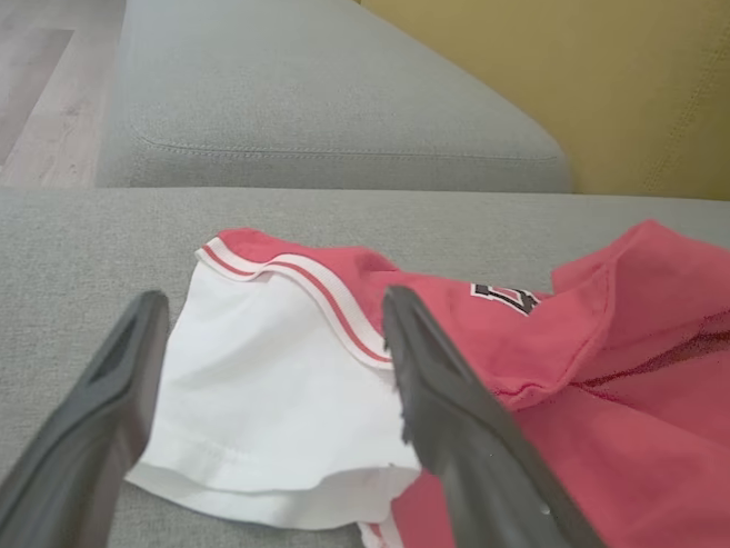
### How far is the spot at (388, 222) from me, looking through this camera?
38.4 cm.

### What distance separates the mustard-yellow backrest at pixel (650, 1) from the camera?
65.9 cm.

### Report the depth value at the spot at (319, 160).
57.8 cm.

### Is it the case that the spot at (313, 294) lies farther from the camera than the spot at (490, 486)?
Yes.

